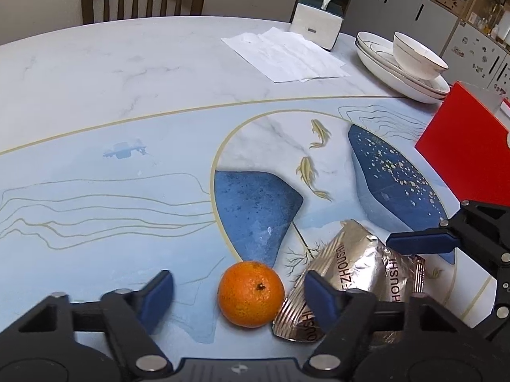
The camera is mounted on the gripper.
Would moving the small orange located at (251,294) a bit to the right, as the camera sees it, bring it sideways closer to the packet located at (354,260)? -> yes
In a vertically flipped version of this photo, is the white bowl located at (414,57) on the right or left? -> right
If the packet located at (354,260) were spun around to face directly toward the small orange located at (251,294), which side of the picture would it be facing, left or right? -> left
